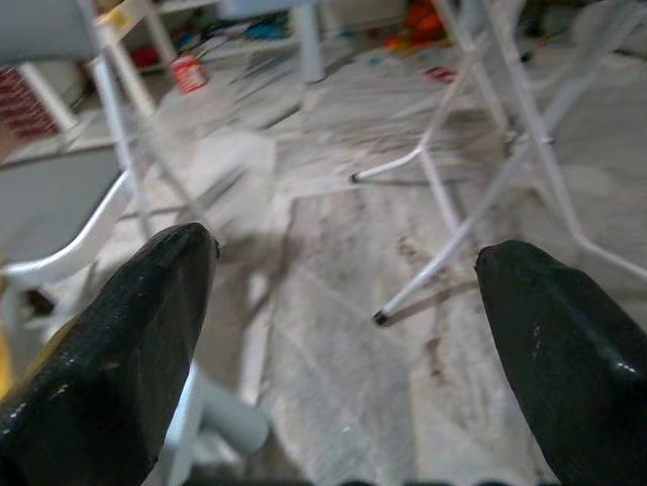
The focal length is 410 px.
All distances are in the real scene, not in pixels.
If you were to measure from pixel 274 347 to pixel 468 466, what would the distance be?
451 mm

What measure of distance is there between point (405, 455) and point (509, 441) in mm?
185

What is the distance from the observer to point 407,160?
1160 millimetres

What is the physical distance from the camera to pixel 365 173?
1.259 meters

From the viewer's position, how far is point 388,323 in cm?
93.2

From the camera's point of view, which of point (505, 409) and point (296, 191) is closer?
point (505, 409)

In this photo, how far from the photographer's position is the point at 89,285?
1185mm

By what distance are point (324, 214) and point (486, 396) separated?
2.134 ft

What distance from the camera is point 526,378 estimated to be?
0.079m

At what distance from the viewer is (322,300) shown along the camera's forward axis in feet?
3.300

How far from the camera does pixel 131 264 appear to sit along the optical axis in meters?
0.074

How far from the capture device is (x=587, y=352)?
63 mm

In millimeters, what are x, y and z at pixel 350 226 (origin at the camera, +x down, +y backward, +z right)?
(-32, -1166, 77)

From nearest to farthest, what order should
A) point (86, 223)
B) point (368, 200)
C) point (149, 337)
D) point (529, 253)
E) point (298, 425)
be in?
1. point (149, 337)
2. point (529, 253)
3. point (86, 223)
4. point (298, 425)
5. point (368, 200)

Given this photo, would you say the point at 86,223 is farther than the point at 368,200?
No

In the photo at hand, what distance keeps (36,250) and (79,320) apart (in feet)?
2.167

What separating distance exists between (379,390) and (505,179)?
1.559 ft

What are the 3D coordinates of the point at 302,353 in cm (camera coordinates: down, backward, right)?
(25.7, -91.6, -4.4)

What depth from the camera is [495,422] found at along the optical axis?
29.88 inches

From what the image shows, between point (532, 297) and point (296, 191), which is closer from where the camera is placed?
point (532, 297)

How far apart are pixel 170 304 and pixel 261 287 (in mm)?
1009

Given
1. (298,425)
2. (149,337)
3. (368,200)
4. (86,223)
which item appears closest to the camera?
(149,337)

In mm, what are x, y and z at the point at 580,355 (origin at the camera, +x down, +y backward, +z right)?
(18, -64, 40)
